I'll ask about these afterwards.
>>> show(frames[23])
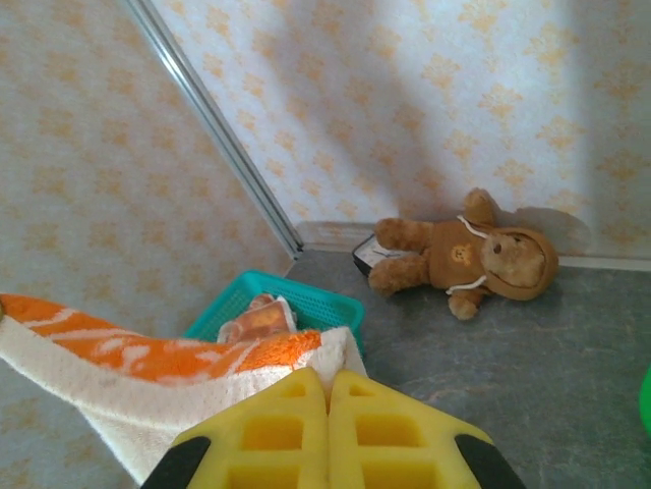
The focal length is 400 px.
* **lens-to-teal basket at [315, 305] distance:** 0.732 meters
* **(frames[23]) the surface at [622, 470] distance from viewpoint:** 0.434 meters
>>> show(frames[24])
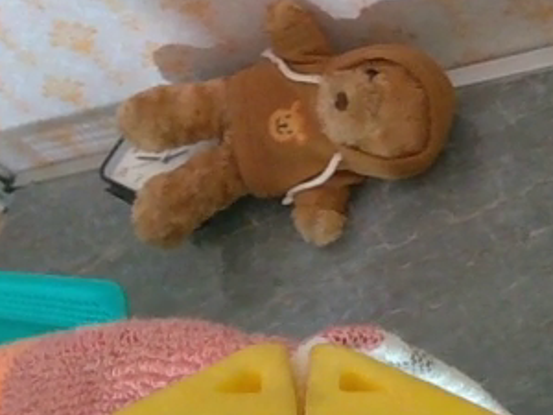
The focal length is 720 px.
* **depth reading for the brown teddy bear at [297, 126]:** 0.620 meters
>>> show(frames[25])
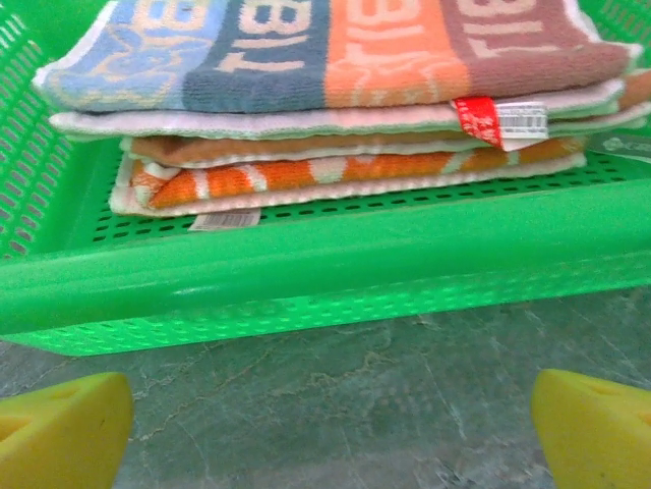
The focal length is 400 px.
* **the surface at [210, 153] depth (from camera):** 0.187 meters
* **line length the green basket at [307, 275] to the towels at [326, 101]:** 0.120 meters
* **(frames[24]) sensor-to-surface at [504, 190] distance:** 0.576 meters
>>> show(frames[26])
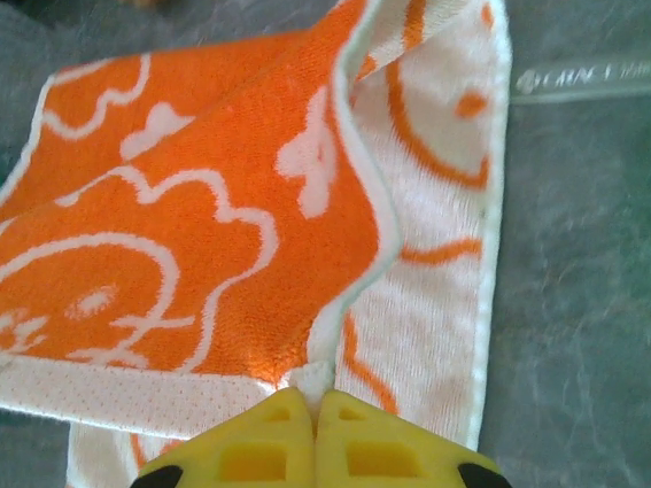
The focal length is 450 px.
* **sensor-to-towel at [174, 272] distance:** 0.179 meters
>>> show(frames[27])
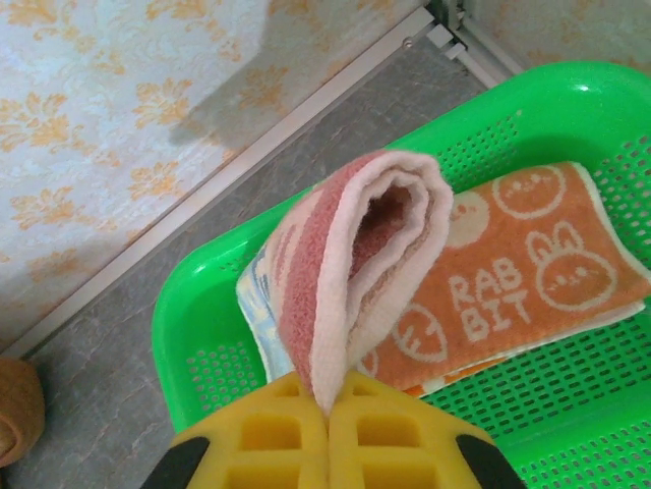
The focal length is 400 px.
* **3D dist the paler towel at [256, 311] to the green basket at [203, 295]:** 0.045 meters
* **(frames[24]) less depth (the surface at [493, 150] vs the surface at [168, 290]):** the surface at [493, 150]
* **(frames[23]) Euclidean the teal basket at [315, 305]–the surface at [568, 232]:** 0.449 meters
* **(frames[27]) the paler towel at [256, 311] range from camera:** 0.303 meters
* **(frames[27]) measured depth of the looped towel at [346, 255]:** 0.083 meters
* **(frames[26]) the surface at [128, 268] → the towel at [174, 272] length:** 0.023 meters
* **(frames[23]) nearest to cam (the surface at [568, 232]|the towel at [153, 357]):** the towel at [153, 357]
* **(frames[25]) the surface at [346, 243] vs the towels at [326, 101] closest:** the surface at [346, 243]
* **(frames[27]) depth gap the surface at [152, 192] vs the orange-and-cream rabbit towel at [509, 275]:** 0.115 meters
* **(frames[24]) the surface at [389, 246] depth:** 0.607 meters
